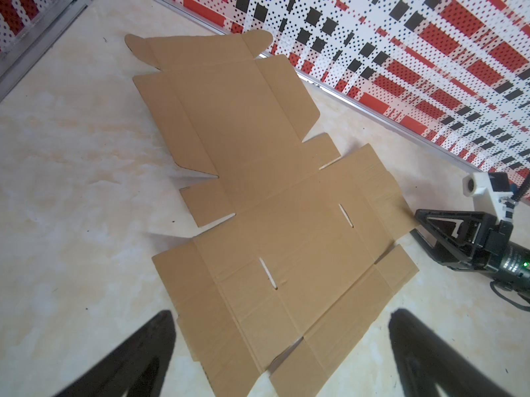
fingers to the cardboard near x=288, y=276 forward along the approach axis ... 5.6 inches
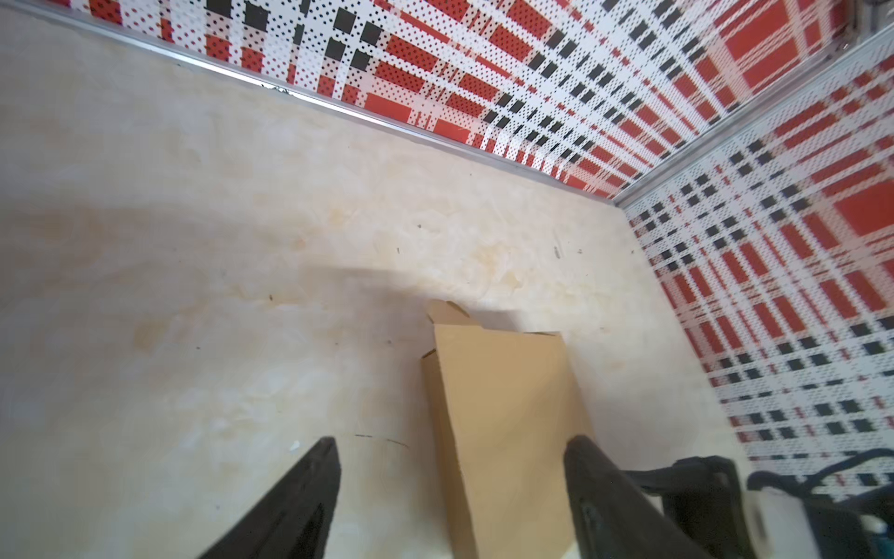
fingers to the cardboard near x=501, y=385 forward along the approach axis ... 4.4 inches
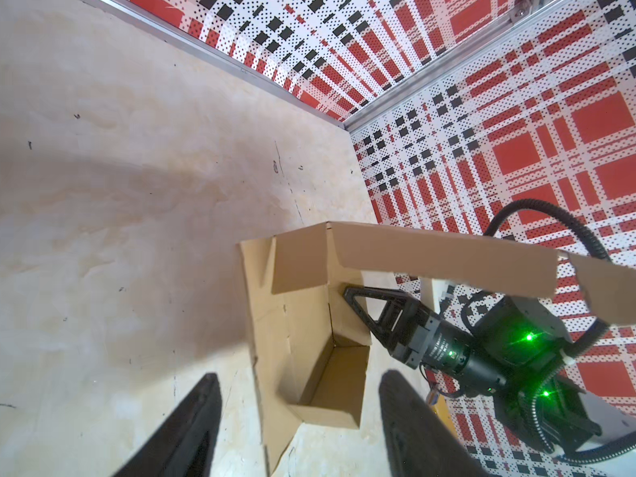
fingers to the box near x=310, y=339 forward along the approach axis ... 6.0 inches
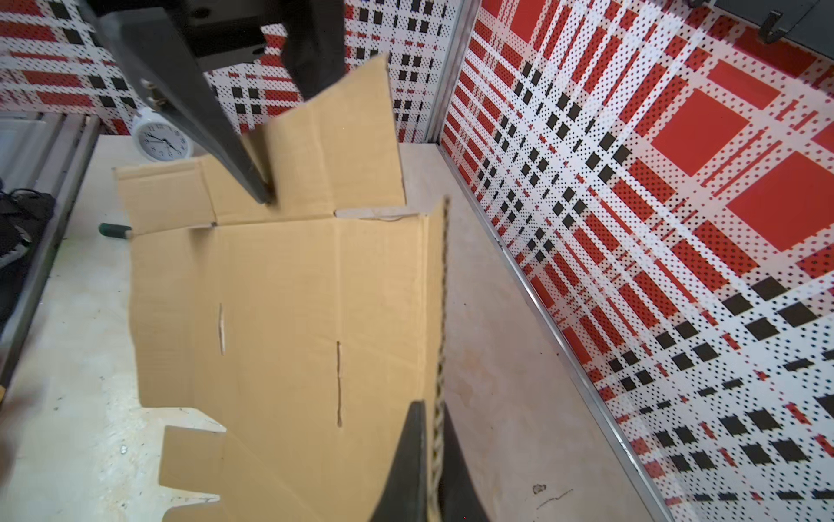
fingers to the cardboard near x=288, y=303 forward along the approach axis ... 2.9 inches
